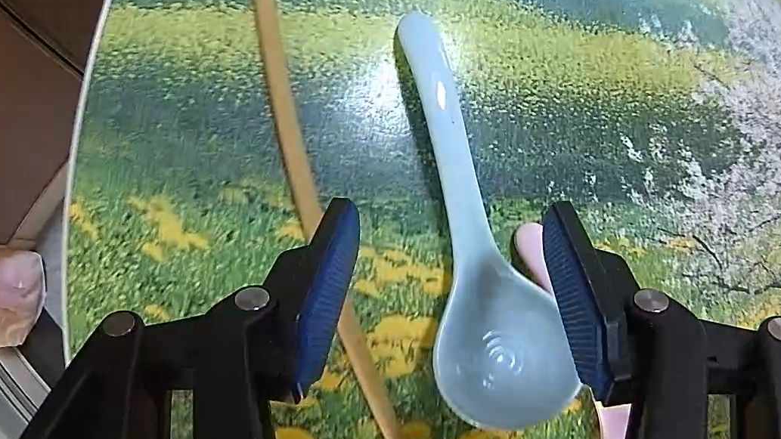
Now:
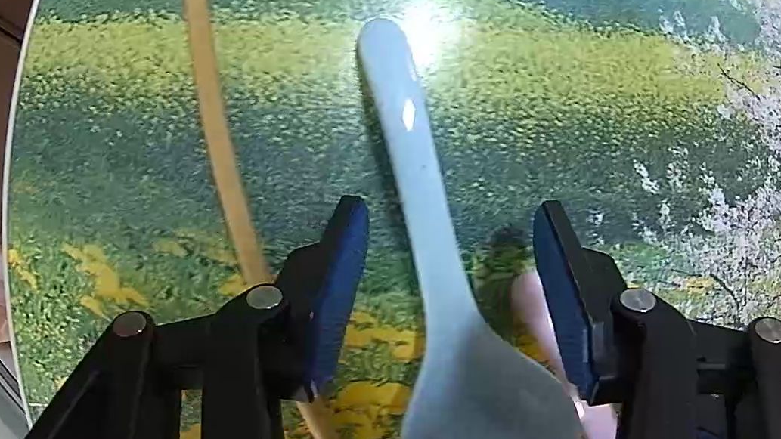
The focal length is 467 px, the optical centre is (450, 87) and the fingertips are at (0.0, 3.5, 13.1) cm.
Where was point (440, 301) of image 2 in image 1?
[464, 236]
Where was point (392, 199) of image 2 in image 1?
[425, 156]
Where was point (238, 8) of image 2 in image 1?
[298, 2]
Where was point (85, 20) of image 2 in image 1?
[160, 7]
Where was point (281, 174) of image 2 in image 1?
[334, 134]
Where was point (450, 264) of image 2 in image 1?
[475, 212]
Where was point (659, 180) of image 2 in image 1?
[643, 151]
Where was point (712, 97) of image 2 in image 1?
[686, 86]
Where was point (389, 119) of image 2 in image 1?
[424, 91]
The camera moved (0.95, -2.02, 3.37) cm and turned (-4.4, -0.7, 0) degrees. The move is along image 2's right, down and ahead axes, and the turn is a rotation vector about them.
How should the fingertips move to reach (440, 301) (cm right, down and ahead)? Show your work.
Same point in image 1: (464, 236)
Lens distortion: too large to triangulate
Estimated depth ≈ 11.7 cm
Right of the camera ≈ -0.3 cm
Down from the camera ≈ 5.8 cm
Offset = (right, down, depth) - fingertips = (-0.3, 5.8, 11.7) - (0.0, 3.5, 13.1) = (-0.3, 2.3, -1.4) cm
Between the fingers? no
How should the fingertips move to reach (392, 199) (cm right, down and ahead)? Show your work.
Same point in image 1: (425, 156)
Lens distortion: small
With the camera's turn undone = (425, 156) rotated by (4.4, 0.7, 0) degrees = (431, 120)
Shift in y = 120 - 199 = -79 px
Pixels from centre = 120 - 87 = 33 px
Depth = (focal length · move down - pixels from centre · move ahead) / shift = (467 · (-2.02) - 33 · 3.37) / (-79) = (-943.34 - 111.21) / (-79) = -1054.55 / (-79) = 13.3 cm
Right of the camera = (x - centre x) · depth / focal length = (392 - 450) · 13.3 / 467 = -1.7 cm
Down from the camera = (y - centre y) · depth / focal length = (199 - 87) · 13.3 / 467 = 3.2 cm
Offset = (right, down, depth) - fingertips = (-1.7, 3.2, 13.3) - (0.0, 3.5, 13.1) = (-1.7, -0.3, 0.2) cm
Between the fingers? yes
